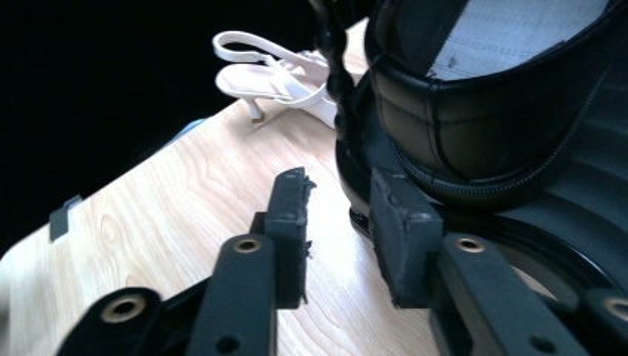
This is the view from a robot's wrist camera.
Prompt: What's the depth of point (471, 254) in this frame?
(1) 6.9 centimetres
(2) 3.1 centimetres
Response: 1

Prompt: What's nearer the camera in this picture, point (562, 289) or point (57, 321)?
(1) point (57, 321)
(2) point (562, 289)
Response: 2

Prompt: Give me the range from the camera to point (178, 15).
(1) 93.1 centimetres
(2) 28.0 centimetres
(3) 41.7 centimetres
(4) 62.3 centimetres
Response: 1

Prompt: I want to know how far point (211, 229) is from the camera.
(1) 52.6 centimetres
(2) 32.2 centimetres
Response: 2

Prompt: Report the depth value at point (428, 275).
(1) 72.0 centimetres
(2) 16.3 centimetres
(3) 7.7 centimetres
(4) 34.2 centimetres
Response: 3

Prompt: How far away from the viewer does point (387, 24) sit?
(1) 24.9 centimetres
(2) 17.4 centimetres
(3) 12.2 centimetres
Response: 3

Prompt: What's the as-the-crow-flies distance from point (387, 24) to point (211, 229)?
(1) 26.2 centimetres
(2) 15.9 centimetres
Response: 1

